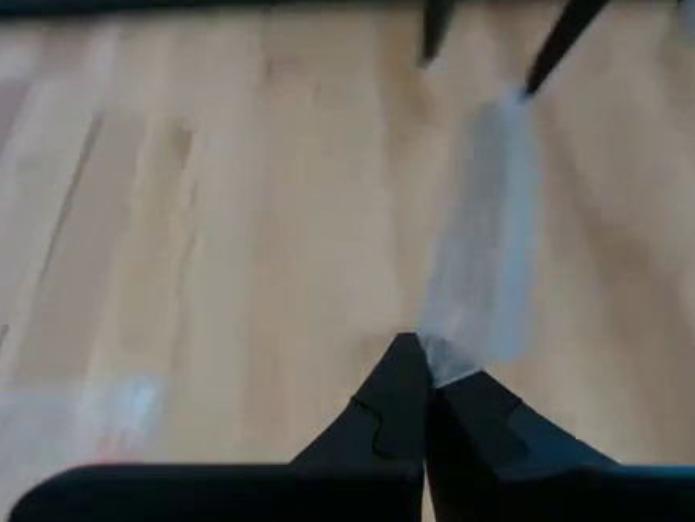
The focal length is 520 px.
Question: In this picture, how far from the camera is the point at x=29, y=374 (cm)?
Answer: 28.9 cm

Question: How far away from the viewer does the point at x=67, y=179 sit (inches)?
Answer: 14.5 in

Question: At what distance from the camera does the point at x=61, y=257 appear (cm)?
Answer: 33.1 cm

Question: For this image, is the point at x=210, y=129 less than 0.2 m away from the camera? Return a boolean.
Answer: false

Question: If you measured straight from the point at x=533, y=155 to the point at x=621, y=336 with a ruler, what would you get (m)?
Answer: 0.141 m

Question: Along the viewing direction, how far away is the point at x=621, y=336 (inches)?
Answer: 11.0 in

